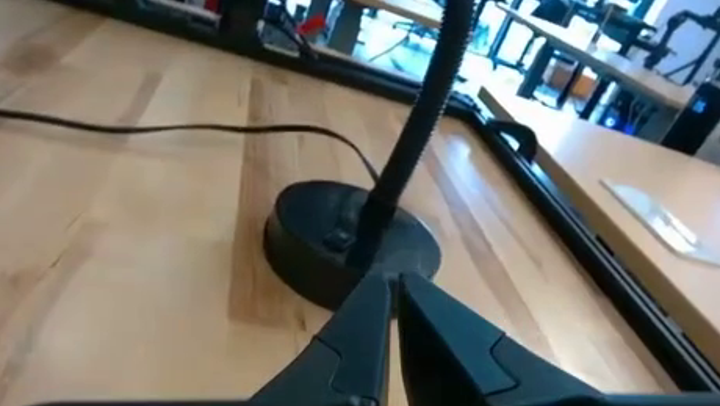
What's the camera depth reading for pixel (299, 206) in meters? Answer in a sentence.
It's 0.350 metres away.
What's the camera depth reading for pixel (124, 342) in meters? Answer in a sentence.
It's 0.244 metres away.
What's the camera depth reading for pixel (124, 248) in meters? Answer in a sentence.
It's 0.295 metres away.
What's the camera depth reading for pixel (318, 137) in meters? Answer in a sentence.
It's 0.535 metres away.
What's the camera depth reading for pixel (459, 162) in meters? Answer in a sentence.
It's 0.636 metres away.
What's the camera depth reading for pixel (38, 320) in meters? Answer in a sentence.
It's 0.237 metres away.
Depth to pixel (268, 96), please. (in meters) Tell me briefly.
About 0.594 metres.
